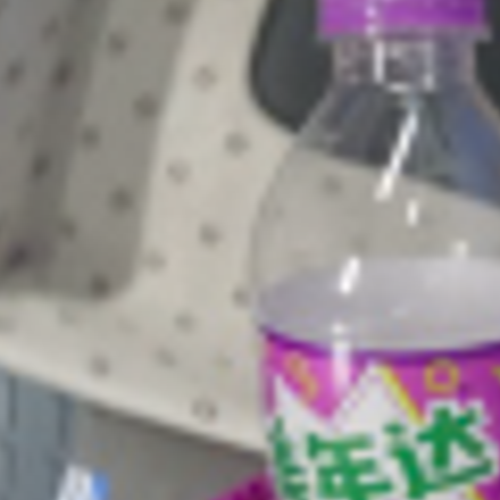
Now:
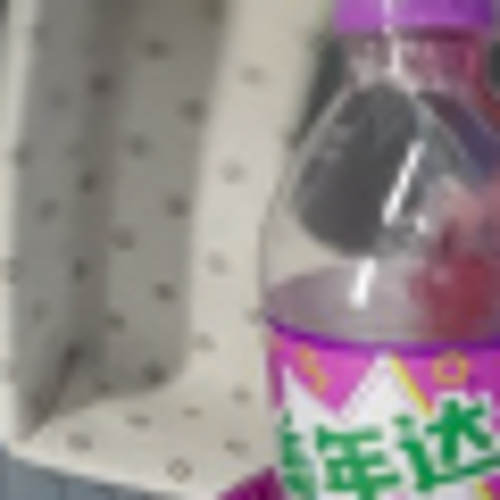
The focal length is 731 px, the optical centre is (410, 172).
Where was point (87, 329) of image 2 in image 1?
[38, 230]
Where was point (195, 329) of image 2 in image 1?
[148, 243]
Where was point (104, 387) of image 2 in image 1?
[44, 287]
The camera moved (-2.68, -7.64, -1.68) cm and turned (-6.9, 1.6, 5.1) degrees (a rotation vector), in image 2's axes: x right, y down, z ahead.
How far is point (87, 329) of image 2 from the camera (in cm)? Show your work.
In image 1: (38, 230)
Lens distortion: too large to triangulate
Depth by eye ≈ 35.3 cm
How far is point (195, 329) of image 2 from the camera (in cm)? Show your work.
In image 1: (148, 243)
Lens distortion: too large to triangulate
Depth by eye ≈ 36.2 cm
